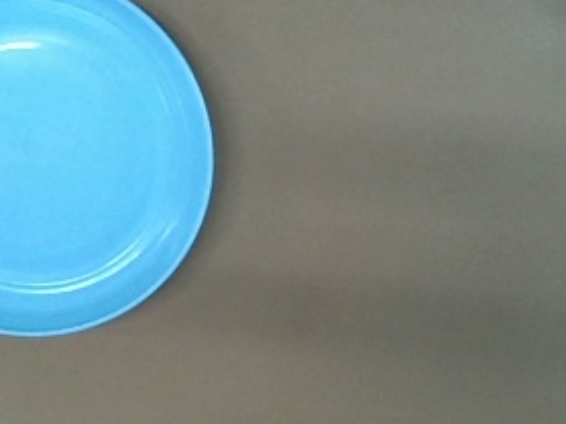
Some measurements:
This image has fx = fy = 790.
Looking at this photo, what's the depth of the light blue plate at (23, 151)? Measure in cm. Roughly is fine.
42
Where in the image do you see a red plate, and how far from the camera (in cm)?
not in view
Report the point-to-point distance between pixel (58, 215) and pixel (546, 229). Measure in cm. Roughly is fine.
28
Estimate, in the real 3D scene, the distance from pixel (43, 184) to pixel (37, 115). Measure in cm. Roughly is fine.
4
